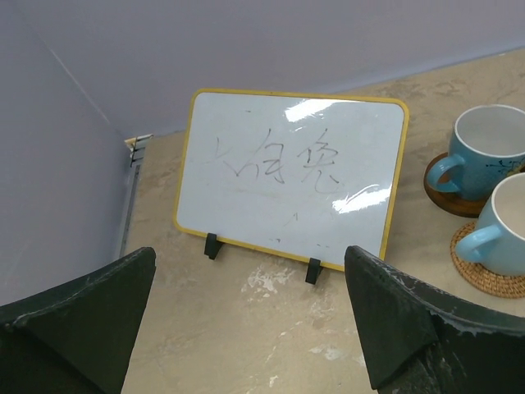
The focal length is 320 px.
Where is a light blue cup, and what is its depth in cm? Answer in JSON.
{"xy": [487, 141], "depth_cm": 39.0}
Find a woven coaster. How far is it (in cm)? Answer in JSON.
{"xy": [484, 279], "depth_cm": 36.7}
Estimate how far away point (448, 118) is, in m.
0.52
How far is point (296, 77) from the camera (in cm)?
60.6
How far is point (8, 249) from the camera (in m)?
0.36
